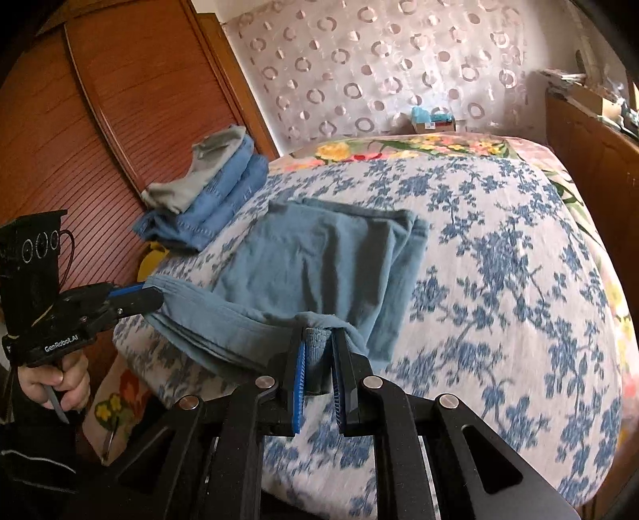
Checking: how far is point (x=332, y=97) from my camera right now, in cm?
184.9 centimeters

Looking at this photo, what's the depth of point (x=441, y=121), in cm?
155.5 centimeters

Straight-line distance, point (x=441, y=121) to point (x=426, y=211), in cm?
174.6 centimeters

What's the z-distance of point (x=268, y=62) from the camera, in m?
1.720 meters

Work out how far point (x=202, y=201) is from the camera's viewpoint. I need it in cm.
41.1 centimeters

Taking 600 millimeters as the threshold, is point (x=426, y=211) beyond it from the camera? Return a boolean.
false

